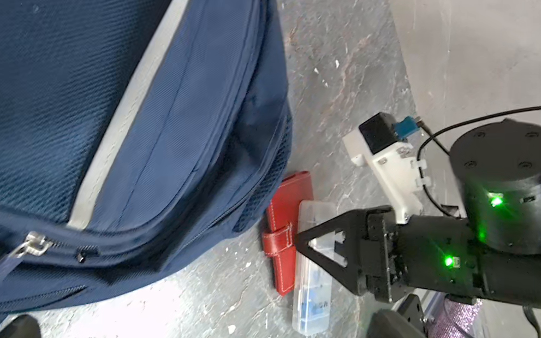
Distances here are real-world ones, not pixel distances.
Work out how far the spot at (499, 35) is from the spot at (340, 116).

Roughly 301 millimeters in a straight line.

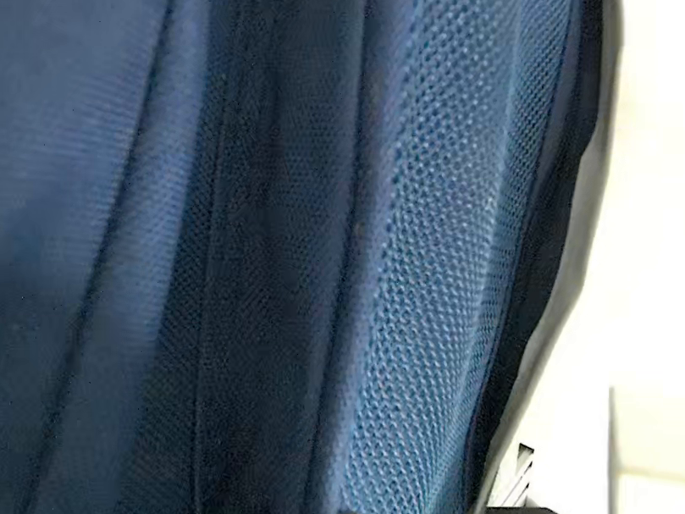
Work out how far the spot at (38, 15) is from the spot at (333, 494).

Roughly 71 millimeters in a straight line.

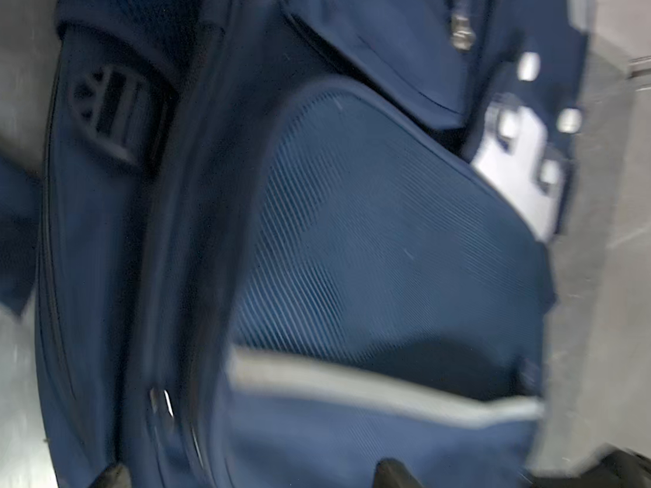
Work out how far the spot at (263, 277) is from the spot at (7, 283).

Roughly 138 millimeters in a straight line.

